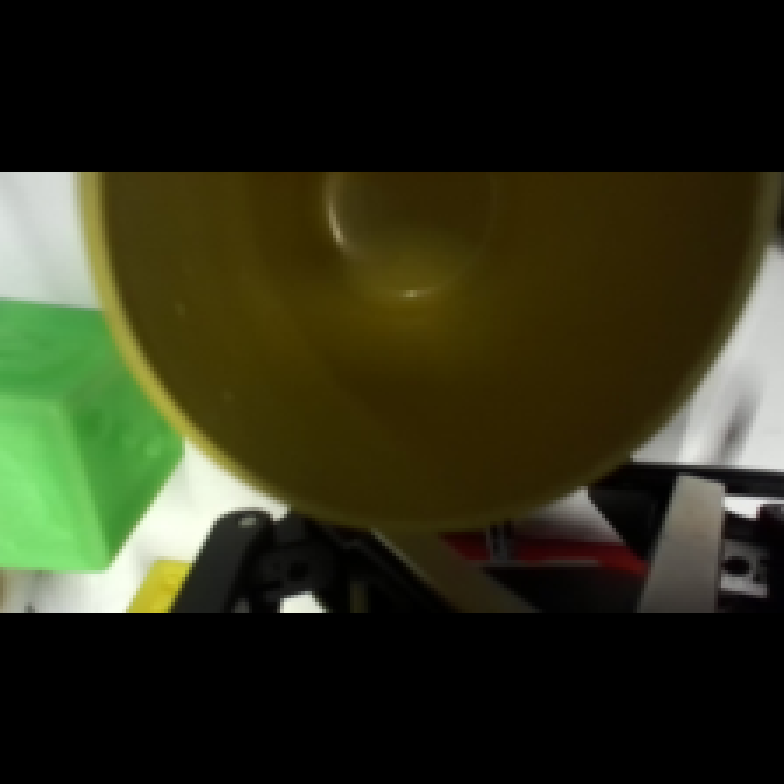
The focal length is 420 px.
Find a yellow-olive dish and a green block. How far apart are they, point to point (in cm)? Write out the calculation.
Yellow-olive dish: at (421, 334), depth ≈ 11.6 cm
Green block: at (71, 439), depth ≈ 10.1 cm
Gap across the image ≈ 8.9 cm
Depth gap = 11.6 − 10.1 = 1.5 cm
Straight-line distance = √(gap across the image² + depth gap²) = √(8.9² + 1.5²) = 9.0 cm
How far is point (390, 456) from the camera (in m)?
0.081
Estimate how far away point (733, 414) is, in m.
0.155
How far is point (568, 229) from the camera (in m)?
0.091
